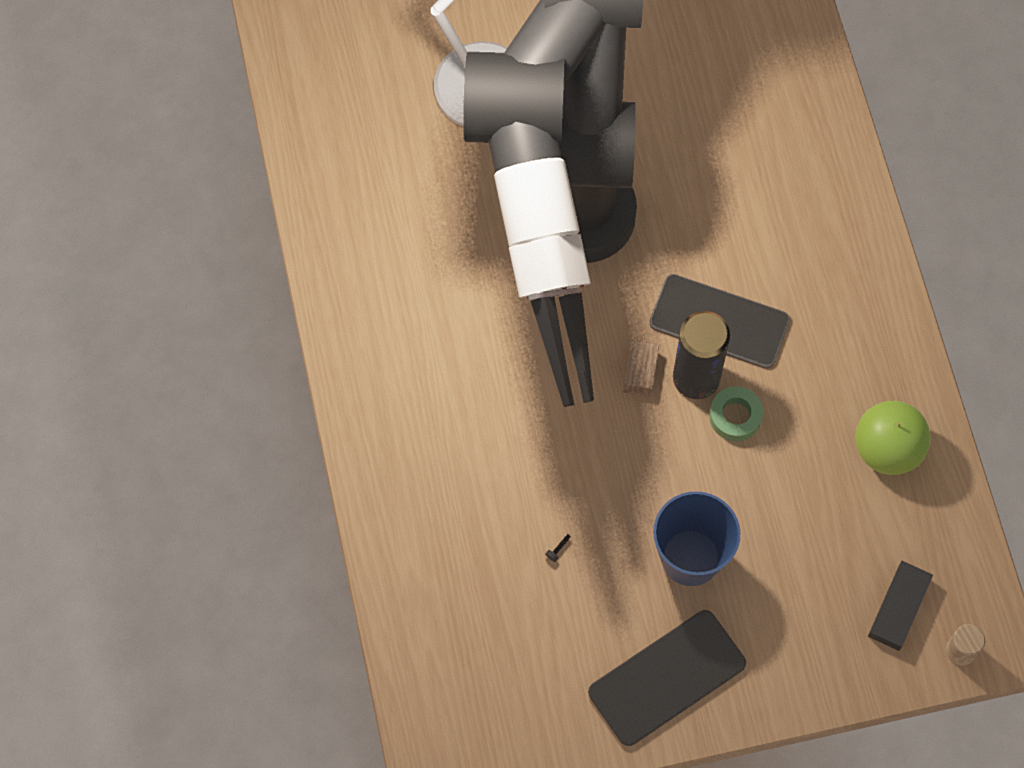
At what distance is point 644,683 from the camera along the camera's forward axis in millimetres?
2241

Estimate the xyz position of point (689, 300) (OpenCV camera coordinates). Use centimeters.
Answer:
(20.0, -9.4, 239.6)

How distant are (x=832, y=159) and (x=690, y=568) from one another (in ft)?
1.716

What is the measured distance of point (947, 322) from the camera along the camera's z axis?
3.417 metres

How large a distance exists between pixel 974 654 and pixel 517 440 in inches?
21.23

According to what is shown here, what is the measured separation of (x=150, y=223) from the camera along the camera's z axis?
3.492 m

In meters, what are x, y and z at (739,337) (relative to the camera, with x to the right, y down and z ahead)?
(0.254, -0.052, 2.380)

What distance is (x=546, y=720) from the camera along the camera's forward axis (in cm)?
223.6

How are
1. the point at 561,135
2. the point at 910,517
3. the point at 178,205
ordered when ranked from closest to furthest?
the point at 561,135
the point at 910,517
the point at 178,205

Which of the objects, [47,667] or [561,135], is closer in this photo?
[561,135]

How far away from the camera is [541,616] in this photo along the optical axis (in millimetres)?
2276

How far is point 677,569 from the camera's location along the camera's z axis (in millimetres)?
2198

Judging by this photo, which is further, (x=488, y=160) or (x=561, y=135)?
(x=488, y=160)

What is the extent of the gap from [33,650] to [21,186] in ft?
2.583

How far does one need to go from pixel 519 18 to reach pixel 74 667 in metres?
1.294

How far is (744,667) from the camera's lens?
224.7 cm

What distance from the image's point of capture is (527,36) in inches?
84.06
